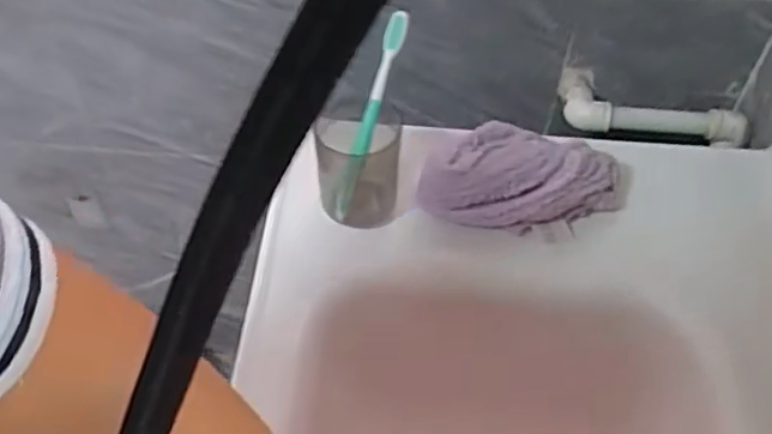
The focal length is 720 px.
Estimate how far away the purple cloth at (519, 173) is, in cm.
65.7
